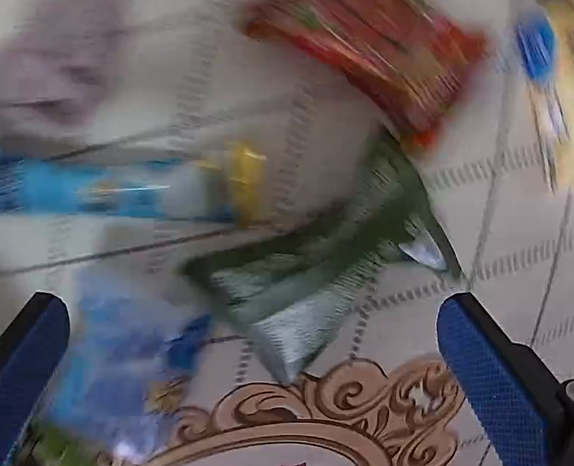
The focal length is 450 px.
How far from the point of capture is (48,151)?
21.6cm

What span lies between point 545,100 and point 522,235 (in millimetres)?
82

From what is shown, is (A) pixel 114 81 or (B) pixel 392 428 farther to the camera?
(B) pixel 392 428

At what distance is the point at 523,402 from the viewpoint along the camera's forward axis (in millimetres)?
77

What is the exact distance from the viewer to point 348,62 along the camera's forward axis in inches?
7.74

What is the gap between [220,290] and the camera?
0.207 meters

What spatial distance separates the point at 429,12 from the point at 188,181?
0.148 meters

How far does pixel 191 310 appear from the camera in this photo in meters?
0.232

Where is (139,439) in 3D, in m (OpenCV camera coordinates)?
(-0.076, 0.114, 0.215)

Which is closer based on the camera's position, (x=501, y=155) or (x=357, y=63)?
(x=357, y=63)

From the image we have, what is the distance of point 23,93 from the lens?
0.692 ft

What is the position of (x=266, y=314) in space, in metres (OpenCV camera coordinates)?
(-0.009, 0.037, 0.202)

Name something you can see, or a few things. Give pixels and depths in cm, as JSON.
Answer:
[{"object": "green pouch", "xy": [321, 260], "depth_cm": 19.7}, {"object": "red snack bag", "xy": [365, 32], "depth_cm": 19.5}, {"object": "blue bar", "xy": [101, 183], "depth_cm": 20.5}]

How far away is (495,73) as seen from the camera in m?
0.221

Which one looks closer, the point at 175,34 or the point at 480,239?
the point at 175,34

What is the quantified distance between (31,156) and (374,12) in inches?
7.71

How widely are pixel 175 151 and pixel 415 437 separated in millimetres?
218

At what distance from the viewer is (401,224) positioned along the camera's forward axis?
198mm
